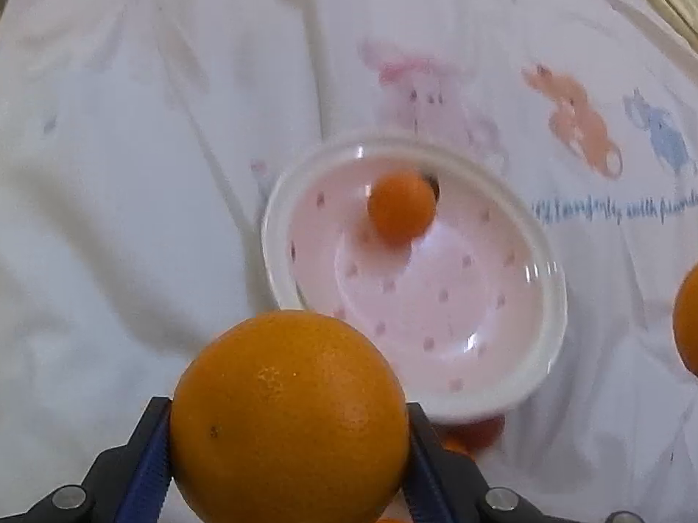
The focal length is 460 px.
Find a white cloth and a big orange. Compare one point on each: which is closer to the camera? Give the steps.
White cloth: at (201, 18), depth ≈ 32.5 cm
Big orange: at (287, 415), depth ≈ 9.2 cm
Depths: 9.2 < 32.5
Answer: big orange
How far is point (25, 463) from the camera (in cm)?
18.5
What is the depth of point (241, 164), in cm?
27.7
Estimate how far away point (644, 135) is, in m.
0.363
